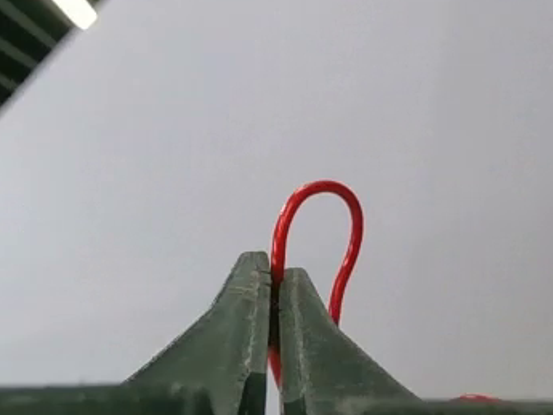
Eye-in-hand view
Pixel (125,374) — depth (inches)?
Approximately 27.2 in
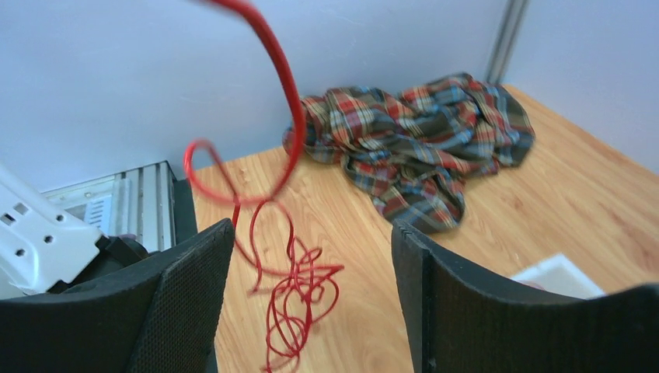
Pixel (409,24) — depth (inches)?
Approximately 24.0 in
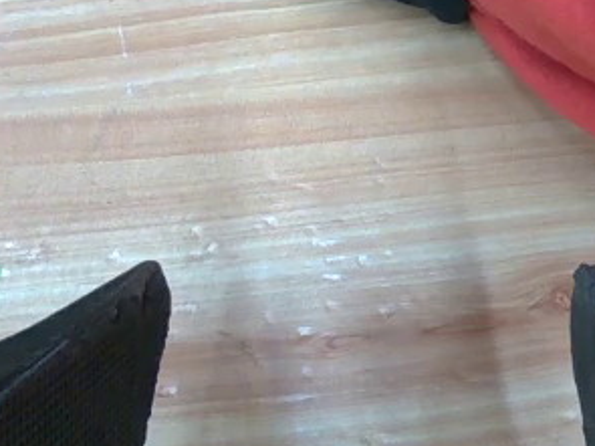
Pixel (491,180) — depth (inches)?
Approximately 7.9 in
